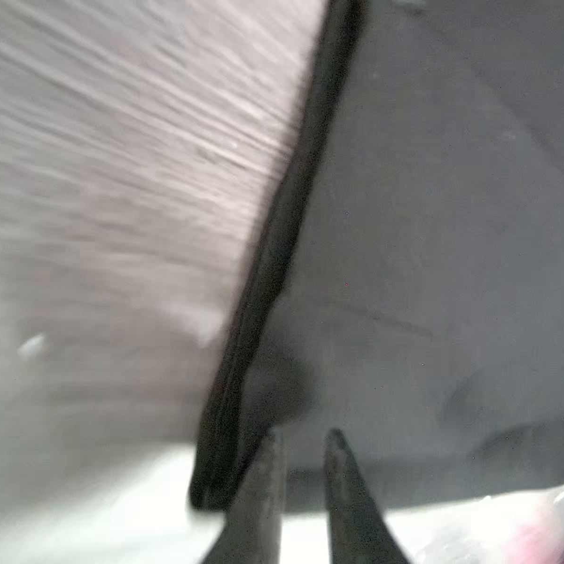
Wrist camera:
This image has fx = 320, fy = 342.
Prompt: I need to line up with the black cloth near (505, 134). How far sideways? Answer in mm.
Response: 73 millimeters to the right, more or less.

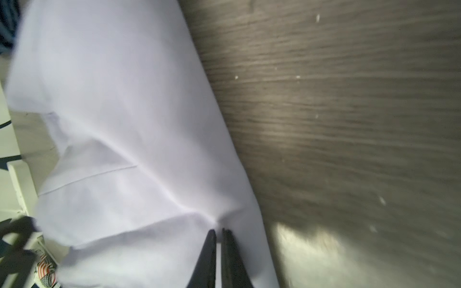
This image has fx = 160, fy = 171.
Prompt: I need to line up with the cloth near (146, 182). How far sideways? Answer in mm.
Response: 49 millimeters to the left, more or less.

